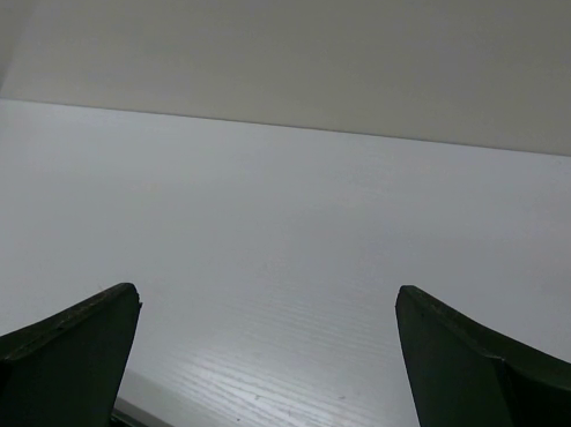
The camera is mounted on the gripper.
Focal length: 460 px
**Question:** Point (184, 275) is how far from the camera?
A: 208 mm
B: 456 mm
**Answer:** B

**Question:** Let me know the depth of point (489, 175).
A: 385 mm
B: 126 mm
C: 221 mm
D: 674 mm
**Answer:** A

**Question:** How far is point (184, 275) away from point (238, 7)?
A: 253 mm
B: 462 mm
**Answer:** A

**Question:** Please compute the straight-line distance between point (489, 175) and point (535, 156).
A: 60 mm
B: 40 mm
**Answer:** B

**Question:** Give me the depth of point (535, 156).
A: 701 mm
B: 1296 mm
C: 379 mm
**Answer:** C

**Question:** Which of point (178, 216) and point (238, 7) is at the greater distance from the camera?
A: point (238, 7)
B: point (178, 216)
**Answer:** B

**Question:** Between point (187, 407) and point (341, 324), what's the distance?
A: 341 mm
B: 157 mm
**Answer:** B

